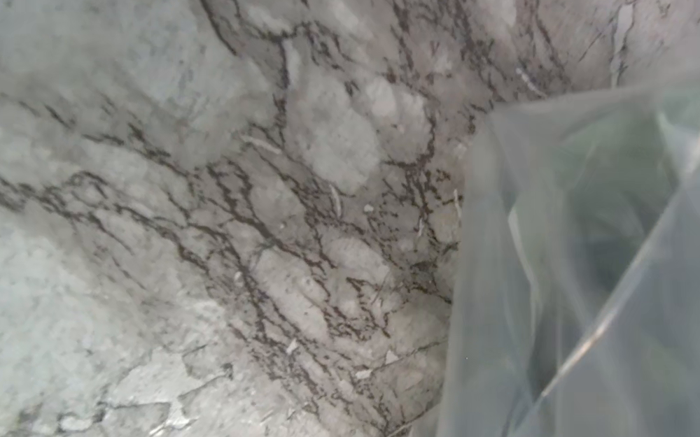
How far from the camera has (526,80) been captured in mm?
155

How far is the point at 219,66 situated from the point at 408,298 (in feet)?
0.267

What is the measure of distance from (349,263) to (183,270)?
0.149 feet

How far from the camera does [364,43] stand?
14.5 cm

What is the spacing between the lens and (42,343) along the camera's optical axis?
138 millimetres

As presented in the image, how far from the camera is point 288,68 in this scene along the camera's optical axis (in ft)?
0.468

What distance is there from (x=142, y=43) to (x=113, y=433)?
0.318 ft

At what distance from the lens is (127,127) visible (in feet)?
0.451

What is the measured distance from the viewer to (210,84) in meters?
0.140

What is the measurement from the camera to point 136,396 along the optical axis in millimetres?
142

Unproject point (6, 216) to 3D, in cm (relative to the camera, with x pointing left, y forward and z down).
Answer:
(7.9, 13.5, 0.1)

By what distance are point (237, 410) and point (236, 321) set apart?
0.026 metres

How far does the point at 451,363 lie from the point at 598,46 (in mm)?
117

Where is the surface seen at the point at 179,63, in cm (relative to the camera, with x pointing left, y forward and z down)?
(4.1, 13.8, -3.6)

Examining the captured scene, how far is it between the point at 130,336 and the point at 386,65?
0.101 metres

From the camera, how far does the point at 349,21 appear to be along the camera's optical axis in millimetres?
144

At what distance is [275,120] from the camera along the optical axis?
143 mm

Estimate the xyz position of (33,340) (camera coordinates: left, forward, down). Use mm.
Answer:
(78, 137, 30)
